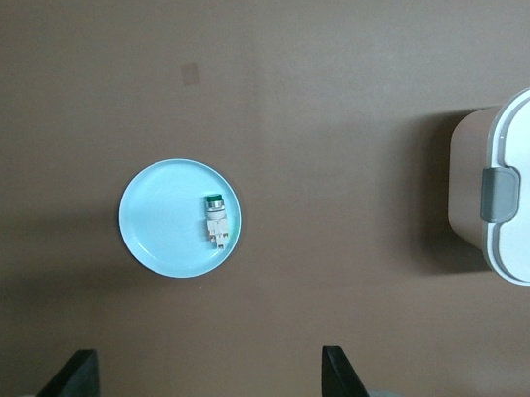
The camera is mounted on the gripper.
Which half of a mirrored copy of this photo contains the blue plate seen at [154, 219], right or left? Right.
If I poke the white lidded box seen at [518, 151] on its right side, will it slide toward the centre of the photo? Yes.
